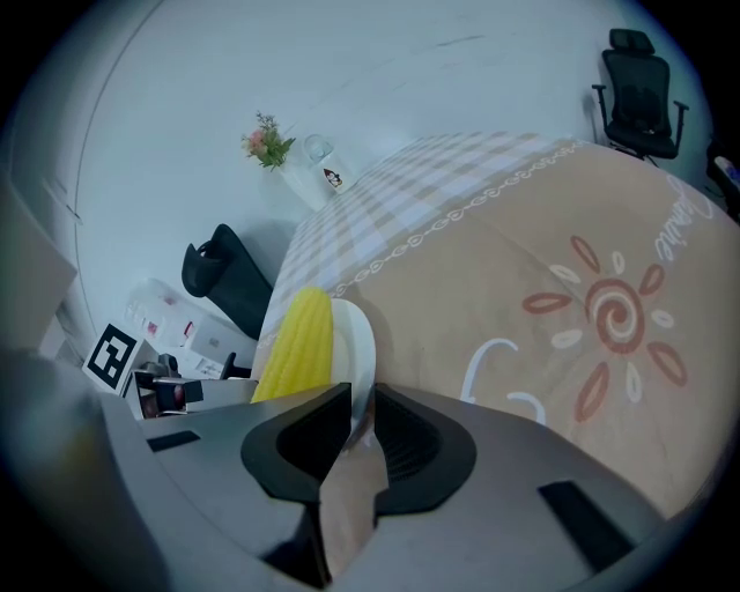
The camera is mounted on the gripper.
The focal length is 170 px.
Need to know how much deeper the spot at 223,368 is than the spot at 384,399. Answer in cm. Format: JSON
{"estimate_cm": 70.0}
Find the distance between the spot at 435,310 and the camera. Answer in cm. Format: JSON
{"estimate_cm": 12.1}
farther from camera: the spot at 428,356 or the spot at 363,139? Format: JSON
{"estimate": "spot at 363,139"}
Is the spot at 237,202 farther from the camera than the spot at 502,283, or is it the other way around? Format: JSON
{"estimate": "spot at 237,202"}
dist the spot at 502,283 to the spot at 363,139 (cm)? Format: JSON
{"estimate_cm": 79.1}
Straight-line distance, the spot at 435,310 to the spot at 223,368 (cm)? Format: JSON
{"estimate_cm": 116.6}
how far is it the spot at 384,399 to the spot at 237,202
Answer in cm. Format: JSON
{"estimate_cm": 92.0}
